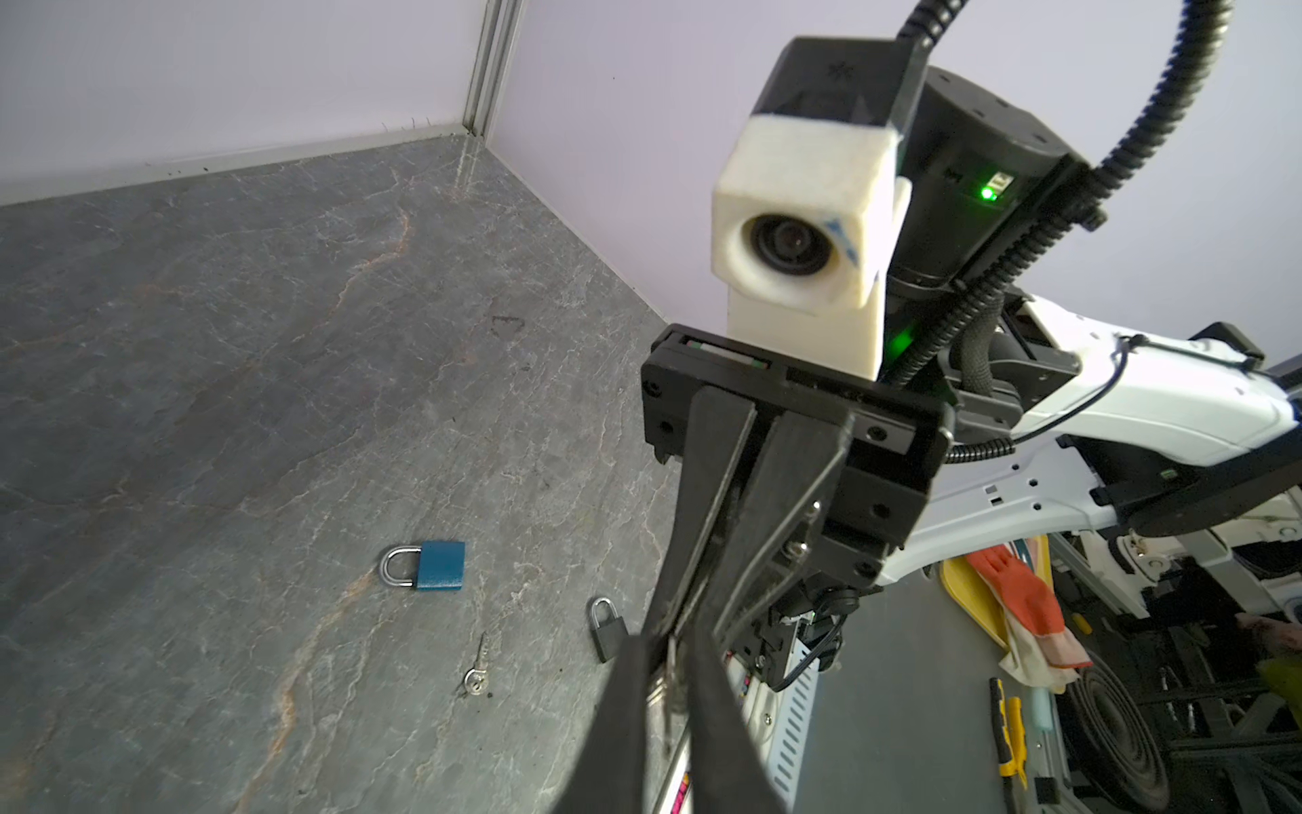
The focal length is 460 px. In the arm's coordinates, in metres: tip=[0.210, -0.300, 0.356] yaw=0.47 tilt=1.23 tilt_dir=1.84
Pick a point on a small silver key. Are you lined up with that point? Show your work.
Small silver key: pixel (477, 676)
Spot straight below the gripper: (415, 783)
Gap right in the picture ≈ 0.026 m
Gap up in the picture ≈ 0.064 m
Picture right, in the arm's axes = (cos(yaw), sin(yaw)) = (cos(0.47), sin(0.47)) = (0.892, 0.453)
Picture up, in the arm's axes = (-sin(yaw), cos(yaw)) = (-0.453, 0.892)
Move = gap right × picture right + gap up × picture up = 0.026 × (0.892, 0.453) + 0.064 × (-0.453, 0.892) = (-0.006, 0.069) m
New position = tip + move = (0.210, -0.300) + (-0.006, 0.069) = (0.204, -0.231) m
Length of the move = √((-0.006)² + 0.069²) = 0.069 m
Lined up (within 0.02 m)? 0.069 ≥ 0.02, so no
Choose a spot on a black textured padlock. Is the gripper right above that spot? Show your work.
Black textured padlock: pixel (607, 631)
Spot straight below the gripper: (415, 783)
Gap right in the picture ≈ 0.134 m
Gap up in the picture ≈ 0.107 m
Picture right, in the arm's axes = (cos(yaw), sin(yaw)) = (cos(0.47), sin(0.47)) = (0.892, 0.453)
Picture up, in the arm's axes = (-sin(yaw), cos(yaw)) = (-0.453, 0.892)
Move = gap right × picture right + gap up × picture up = 0.134 × (0.892, 0.453) + 0.107 × (-0.453, 0.892) = (0.071, 0.156) m
New position = tip + move = (0.210, -0.300) + (0.071, 0.156) = (0.281, -0.144) m
Length of the move = √(0.071² + 0.156²) = 0.171 m
Lined up (within 0.02 m)? 0.171 ≥ 0.02, so no
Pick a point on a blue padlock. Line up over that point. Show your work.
Blue padlock: pixel (441, 566)
Spot straight below the gripper: (415, 783)
Gap right in the picture ≈ -0.024 m, after correcting for the viewing angle (in raw pixels, the point is right of the landing spot)
Gap up in the picture ≈ 0.132 m
Picture right, in the arm's axes = (cos(yaw), sin(yaw)) = (cos(0.47), sin(0.47)) = (0.892, 0.453)
Picture up, in the arm's axes = (-sin(yaw), cos(yaw)) = (-0.453, 0.892)
Move = gap right × picture right + gap up × picture up = -0.024 × (0.892, 0.453) + 0.132 × (-0.453, 0.892) = (-0.081, 0.107) m
New position = tip + move = (0.210, -0.300) + (-0.081, 0.107) = (0.129, -0.193) m
Length of the move = √((-0.081)² + 0.107²) = 0.134 m
Lined up already (within 0.02 m)? 0.134 ≥ 0.02, so no
